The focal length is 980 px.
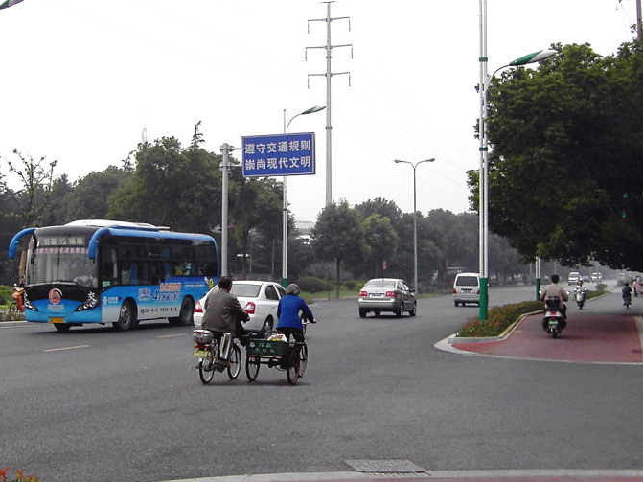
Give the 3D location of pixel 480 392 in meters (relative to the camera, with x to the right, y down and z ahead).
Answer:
(2.40, 2.29, 14.98)

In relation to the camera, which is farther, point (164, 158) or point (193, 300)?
point (164, 158)

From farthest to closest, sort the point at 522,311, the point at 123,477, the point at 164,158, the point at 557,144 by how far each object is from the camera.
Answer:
the point at 164,158 > the point at 522,311 > the point at 557,144 > the point at 123,477

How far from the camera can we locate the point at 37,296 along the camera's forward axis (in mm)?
28092

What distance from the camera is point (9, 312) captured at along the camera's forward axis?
118ft

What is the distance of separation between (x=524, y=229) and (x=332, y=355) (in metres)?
12.3

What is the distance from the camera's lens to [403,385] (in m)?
15.8

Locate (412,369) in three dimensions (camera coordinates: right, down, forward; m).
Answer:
(1.71, 2.42, 18.56)

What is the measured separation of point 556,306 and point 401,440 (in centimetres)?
1735

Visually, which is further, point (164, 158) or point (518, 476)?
point (164, 158)

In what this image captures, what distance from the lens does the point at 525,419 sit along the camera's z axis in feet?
40.1

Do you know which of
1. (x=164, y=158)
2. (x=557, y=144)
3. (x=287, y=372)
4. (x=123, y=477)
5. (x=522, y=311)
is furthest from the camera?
(x=164, y=158)

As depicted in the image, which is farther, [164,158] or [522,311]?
[164,158]

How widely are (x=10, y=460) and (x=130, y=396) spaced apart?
4.84 meters

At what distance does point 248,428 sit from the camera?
1110cm

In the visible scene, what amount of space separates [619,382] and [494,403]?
3.93 meters

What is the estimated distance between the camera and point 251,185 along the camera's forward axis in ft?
231

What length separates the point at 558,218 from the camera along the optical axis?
98.9 feet

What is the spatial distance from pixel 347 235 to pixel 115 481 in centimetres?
6609

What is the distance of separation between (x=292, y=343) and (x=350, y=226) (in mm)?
59632

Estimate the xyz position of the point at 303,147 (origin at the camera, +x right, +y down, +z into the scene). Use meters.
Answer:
(-0.70, -3.61, 37.48)

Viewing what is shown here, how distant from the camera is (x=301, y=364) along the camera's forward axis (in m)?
16.1

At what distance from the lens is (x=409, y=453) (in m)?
9.82
